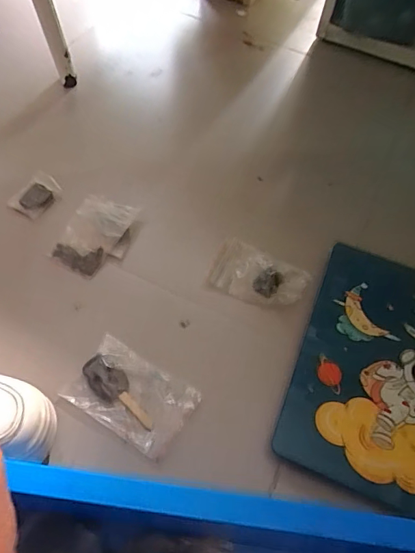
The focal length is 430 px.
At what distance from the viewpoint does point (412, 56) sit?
80.3 centimetres

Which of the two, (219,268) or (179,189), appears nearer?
(219,268)

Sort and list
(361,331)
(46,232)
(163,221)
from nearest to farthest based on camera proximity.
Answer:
(361,331) → (46,232) → (163,221)

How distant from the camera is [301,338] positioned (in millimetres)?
473

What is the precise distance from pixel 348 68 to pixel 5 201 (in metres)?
0.667

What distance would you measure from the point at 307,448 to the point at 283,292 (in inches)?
6.84

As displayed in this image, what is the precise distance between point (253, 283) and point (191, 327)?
0.298 ft

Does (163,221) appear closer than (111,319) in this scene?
No

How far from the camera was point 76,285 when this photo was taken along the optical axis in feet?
1.644

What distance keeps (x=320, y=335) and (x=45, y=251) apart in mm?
338

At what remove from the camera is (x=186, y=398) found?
0.434 metres

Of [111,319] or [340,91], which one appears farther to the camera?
[340,91]

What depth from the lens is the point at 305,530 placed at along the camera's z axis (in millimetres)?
257

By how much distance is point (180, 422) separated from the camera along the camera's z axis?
0.421m

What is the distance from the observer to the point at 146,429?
0.414 metres

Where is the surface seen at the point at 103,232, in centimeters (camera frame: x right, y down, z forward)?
(-12.7, -5.4, 52.5)

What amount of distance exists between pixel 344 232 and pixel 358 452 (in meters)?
0.288

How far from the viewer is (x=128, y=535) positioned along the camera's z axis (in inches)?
13.36

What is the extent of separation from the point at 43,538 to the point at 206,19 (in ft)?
3.140

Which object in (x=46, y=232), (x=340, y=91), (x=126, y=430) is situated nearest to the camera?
(x=126, y=430)

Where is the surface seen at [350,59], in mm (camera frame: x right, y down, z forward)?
(277, -420, 838)

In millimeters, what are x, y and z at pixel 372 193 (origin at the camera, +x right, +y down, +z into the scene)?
(241, -121, 631)

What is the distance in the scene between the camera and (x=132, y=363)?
17.53 inches
